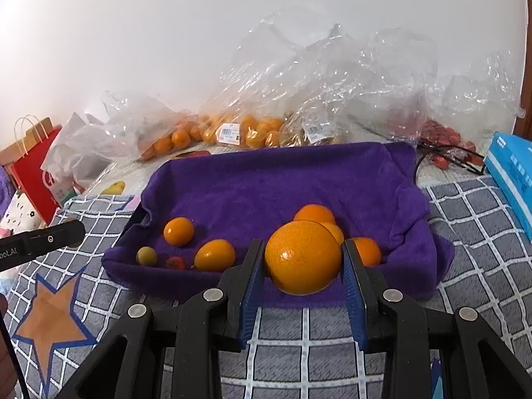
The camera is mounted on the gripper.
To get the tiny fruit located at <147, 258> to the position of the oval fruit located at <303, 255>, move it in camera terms 168 millimetres right, 51 millimetres up and 129 millimetres back.
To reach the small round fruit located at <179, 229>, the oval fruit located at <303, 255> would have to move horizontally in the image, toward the left.
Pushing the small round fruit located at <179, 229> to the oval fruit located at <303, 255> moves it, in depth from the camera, closer
